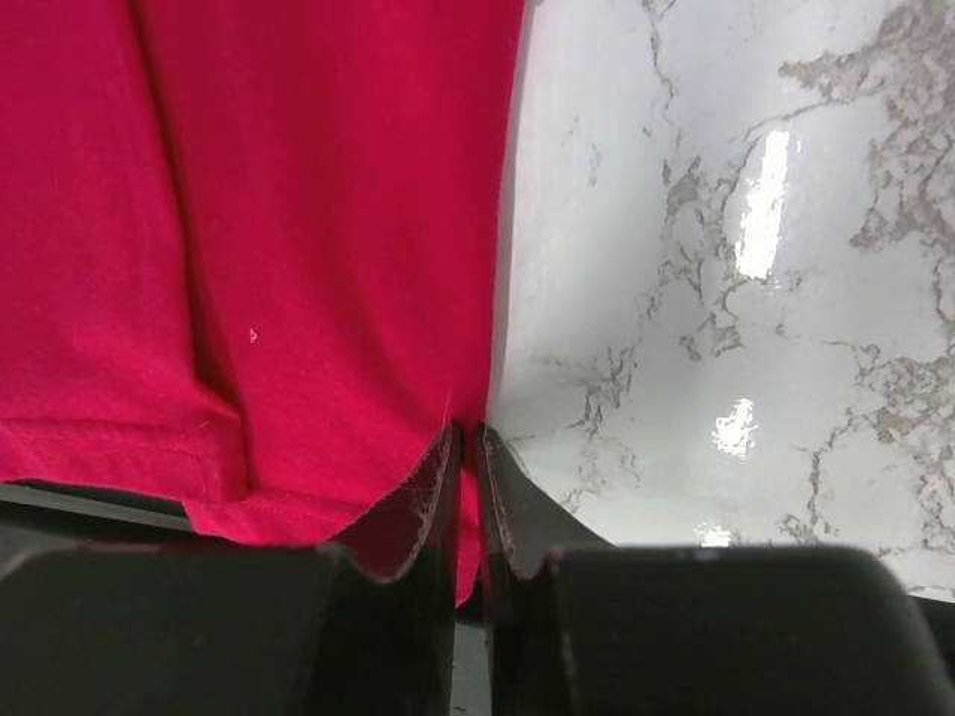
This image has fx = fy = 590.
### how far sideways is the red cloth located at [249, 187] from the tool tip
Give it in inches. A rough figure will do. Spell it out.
left two inches

